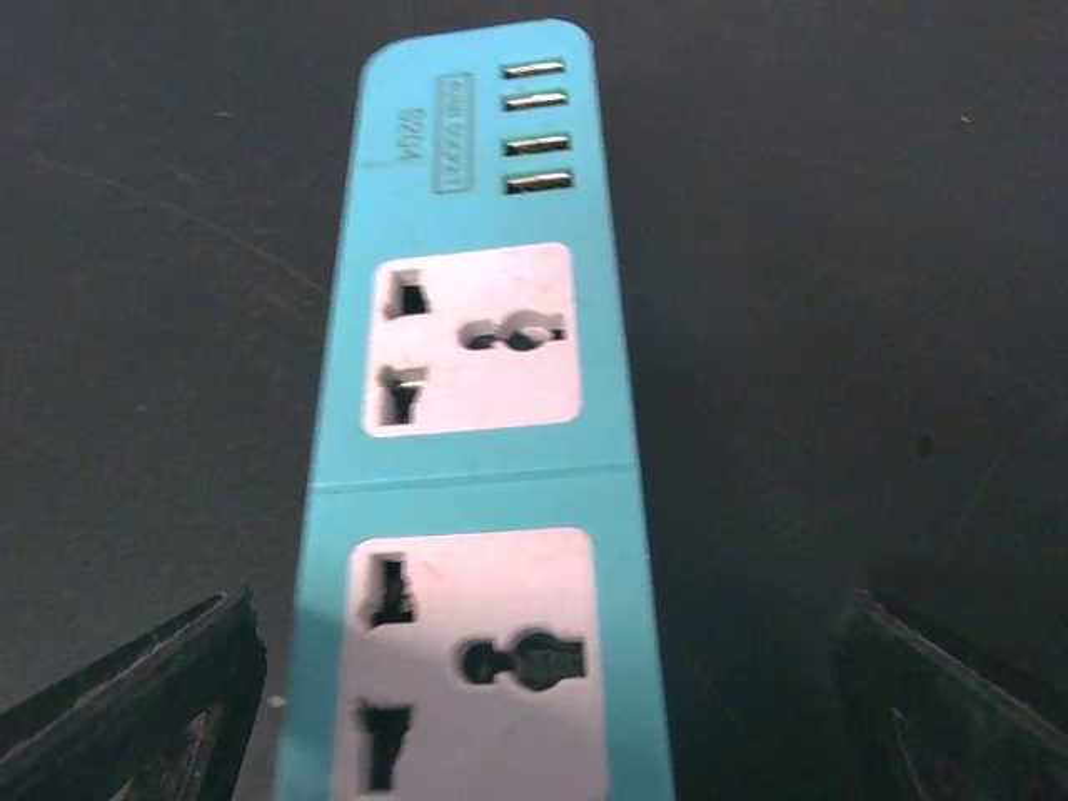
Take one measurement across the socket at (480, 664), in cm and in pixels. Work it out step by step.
Real span: about 3.1 cm
Endpoints: (342, 664), (599, 664)
Span in the image = 599 - 342 = 257 px
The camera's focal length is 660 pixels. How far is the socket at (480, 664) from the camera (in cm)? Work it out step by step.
Depth = focal length * real span / span in the image = 660 * 3.1 / 257 = 8.0 cm
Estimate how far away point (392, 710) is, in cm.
7.8
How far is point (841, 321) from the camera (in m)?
0.133
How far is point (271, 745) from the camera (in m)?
0.110
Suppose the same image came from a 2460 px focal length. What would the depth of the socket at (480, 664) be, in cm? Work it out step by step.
Depth = focal length * real span / span in the image = 2460 * 3.1 / 257 = 29.7 cm
